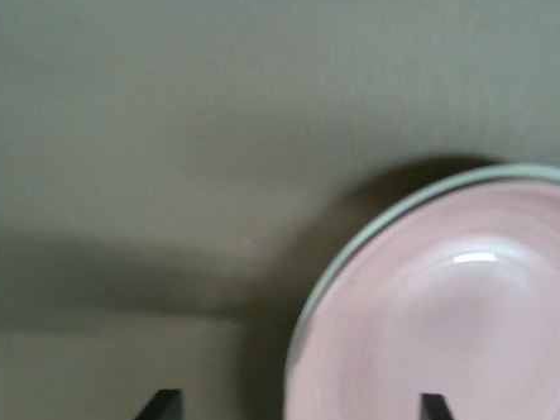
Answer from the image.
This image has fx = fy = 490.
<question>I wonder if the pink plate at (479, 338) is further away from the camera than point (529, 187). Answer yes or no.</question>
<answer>Yes.</answer>
